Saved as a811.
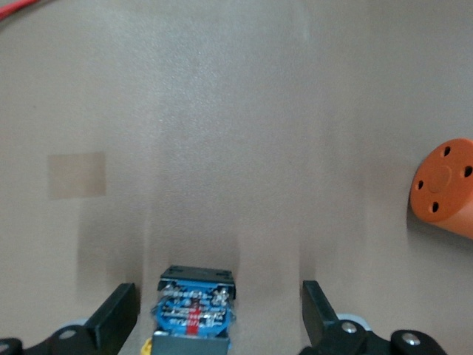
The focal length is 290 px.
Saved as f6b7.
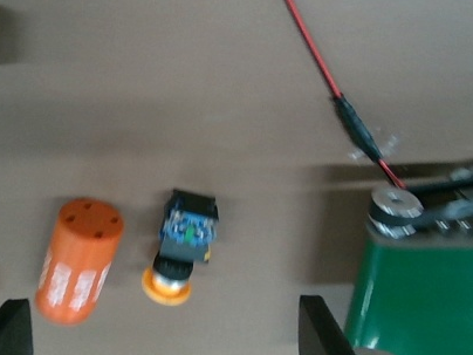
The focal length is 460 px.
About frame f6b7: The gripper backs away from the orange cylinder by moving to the right.
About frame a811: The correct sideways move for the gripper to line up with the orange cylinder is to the right.
